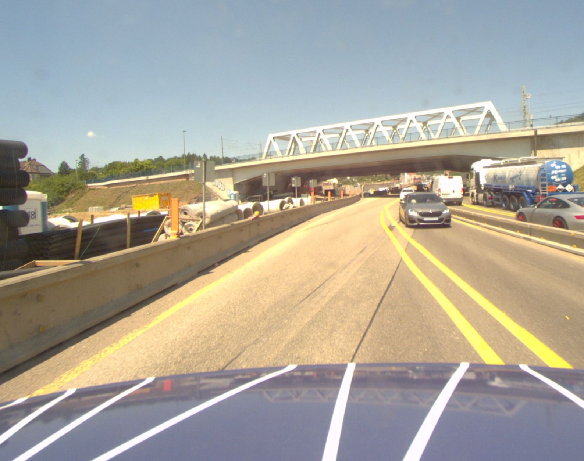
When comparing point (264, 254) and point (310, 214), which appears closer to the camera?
point (264, 254)

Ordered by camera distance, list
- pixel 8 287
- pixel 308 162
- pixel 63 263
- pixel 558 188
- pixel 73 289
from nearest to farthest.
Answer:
pixel 73 289
pixel 8 287
pixel 63 263
pixel 558 188
pixel 308 162

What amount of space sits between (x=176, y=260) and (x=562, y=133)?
43164 millimetres

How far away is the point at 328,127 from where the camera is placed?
70.3 m

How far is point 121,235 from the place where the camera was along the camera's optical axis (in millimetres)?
10191

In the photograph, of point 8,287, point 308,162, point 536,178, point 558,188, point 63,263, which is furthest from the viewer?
point 308,162

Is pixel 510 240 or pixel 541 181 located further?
pixel 541 181

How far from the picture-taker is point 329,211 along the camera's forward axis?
2528cm

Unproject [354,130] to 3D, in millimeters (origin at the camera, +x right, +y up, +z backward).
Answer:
(15295, 23573, -75961)

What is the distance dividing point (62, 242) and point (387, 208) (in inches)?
872

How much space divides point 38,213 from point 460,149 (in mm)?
41812

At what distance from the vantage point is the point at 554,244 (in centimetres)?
730

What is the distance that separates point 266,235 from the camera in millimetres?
11986

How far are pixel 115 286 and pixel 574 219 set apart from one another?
33.9 feet

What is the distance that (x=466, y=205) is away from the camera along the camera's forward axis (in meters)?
26.7

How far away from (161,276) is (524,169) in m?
19.9

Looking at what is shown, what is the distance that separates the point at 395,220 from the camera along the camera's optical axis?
1744 cm

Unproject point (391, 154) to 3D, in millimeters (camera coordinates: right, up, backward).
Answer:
(14642, 10989, -45936)

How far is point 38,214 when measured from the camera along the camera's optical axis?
13080 mm

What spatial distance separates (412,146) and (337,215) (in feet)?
87.8

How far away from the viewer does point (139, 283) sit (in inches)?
215

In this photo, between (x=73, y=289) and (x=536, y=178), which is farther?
(x=536, y=178)

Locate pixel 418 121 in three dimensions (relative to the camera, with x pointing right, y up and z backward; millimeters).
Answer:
(24225, 20636, -58676)
